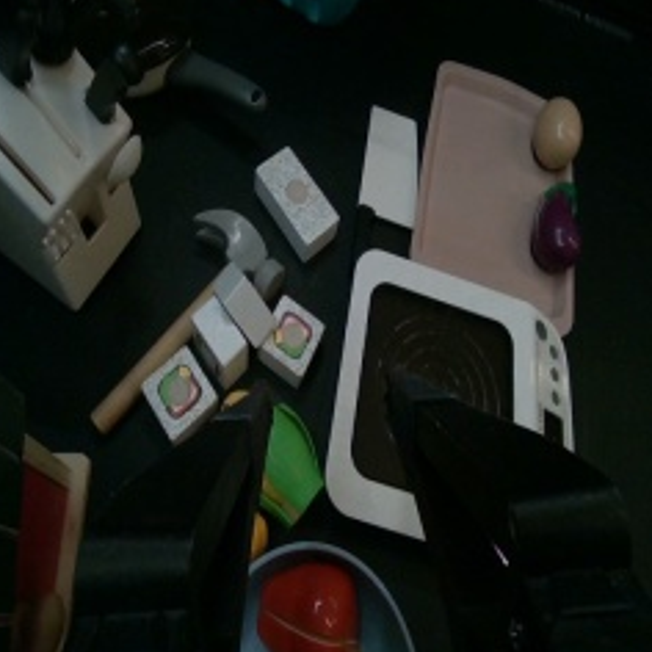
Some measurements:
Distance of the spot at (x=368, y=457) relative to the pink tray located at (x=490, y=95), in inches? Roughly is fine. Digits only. 13
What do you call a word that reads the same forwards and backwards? A palindrome
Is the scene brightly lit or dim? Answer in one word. Dim
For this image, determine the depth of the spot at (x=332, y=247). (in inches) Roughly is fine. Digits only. 15
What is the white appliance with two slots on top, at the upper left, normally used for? It looks like a toaster, which is normally used for browning slices of bread.
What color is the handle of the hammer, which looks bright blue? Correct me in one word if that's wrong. Tan
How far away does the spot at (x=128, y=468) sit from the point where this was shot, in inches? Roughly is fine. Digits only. 12
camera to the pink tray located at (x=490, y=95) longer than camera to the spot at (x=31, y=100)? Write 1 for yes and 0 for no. 1
